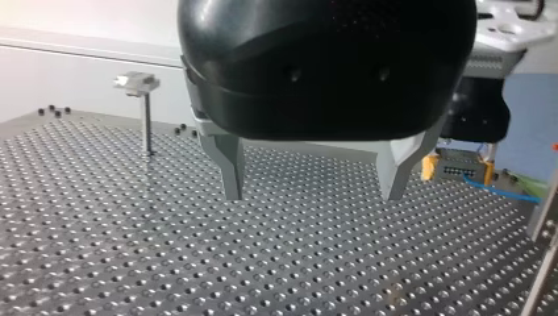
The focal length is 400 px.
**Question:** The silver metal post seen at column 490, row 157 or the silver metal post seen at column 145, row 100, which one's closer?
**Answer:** The silver metal post seen at column 490, row 157, I think.

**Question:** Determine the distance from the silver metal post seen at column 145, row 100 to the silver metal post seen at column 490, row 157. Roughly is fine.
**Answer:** Around 0.42 meters, point to point.

